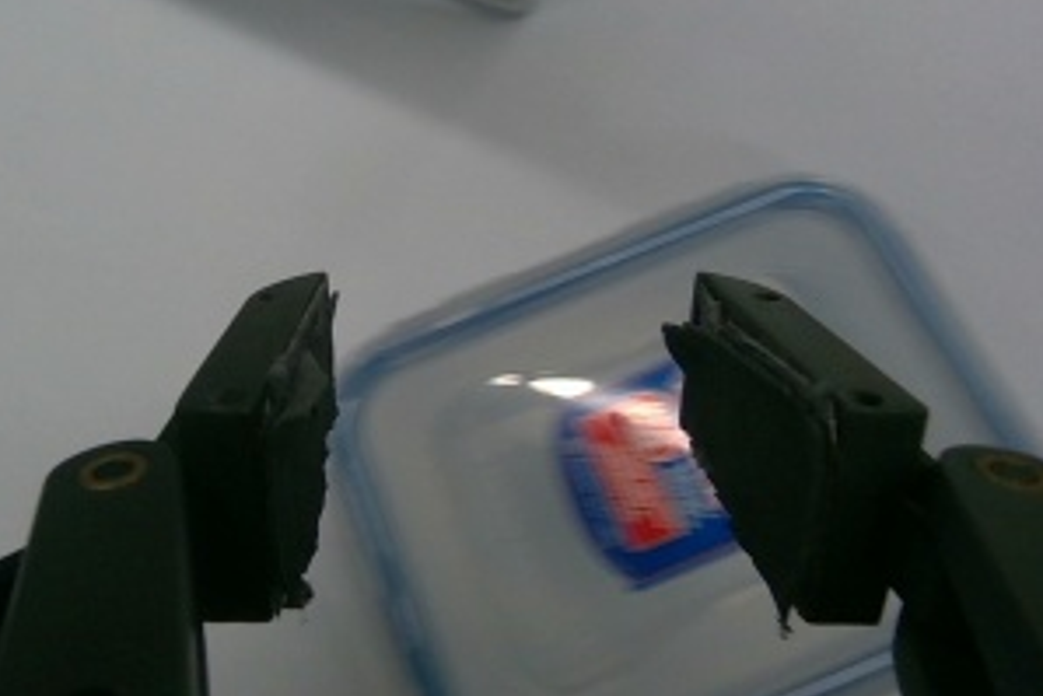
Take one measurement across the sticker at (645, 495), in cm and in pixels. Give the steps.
True span ≈ 4.7 cm
Endpoints: (611, 392), (672, 575)
Apparent span = √((672 − 611)² + (575 − 392)²) = 193 px
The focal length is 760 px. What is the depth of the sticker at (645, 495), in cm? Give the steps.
Depth = focal length × true span / apparent span = 760 × 4.7 / 193 = 18.5 cm
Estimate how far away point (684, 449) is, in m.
0.19
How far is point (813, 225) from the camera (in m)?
0.21
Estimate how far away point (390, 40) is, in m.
0.24
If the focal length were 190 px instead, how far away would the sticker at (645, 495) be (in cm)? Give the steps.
Depth = focal length × true span / apparent span = 190 × 4.7 / 193 = 4.6 cm
